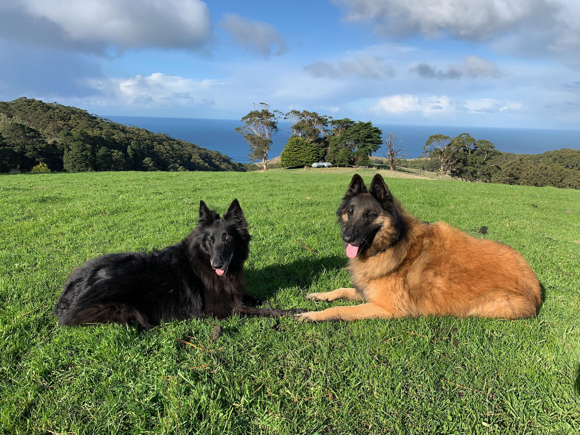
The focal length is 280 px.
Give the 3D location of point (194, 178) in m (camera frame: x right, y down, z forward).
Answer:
(-6.76, -2.78, 20.11)

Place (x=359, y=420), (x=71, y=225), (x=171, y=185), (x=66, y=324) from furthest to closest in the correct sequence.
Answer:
(x=171, y=185) → (x=71, y=225) → (x=66, y=324) → (x=359, y=420)

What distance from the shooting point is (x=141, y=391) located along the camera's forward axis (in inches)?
102

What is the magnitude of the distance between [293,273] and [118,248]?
13.3 feet

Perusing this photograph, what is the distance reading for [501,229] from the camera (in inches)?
364

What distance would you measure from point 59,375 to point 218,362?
1.53 m

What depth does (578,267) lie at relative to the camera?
597cm

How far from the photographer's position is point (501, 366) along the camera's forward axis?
9.73 feet

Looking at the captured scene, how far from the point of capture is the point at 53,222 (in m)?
8.21

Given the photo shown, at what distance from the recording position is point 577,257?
667 cm

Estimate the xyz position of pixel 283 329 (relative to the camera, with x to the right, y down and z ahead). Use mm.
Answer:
(-85, 1414, 3578)

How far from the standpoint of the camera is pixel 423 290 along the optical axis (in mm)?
3725

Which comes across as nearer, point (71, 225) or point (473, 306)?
point (473, 306)

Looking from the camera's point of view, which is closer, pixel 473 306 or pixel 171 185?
pixel 473 306

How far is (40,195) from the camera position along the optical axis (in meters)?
11.3

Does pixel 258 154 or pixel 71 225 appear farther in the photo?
pixel 258 154

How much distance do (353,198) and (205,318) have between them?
8.46 feet

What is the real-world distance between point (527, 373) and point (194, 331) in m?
3.65

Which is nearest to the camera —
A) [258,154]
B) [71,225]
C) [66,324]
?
[66,324]

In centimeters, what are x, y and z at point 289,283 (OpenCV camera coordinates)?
(-1, 114, 490)

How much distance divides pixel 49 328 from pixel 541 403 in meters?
5.32

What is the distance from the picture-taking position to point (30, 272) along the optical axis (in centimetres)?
500

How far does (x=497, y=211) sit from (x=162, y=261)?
13.5 meters
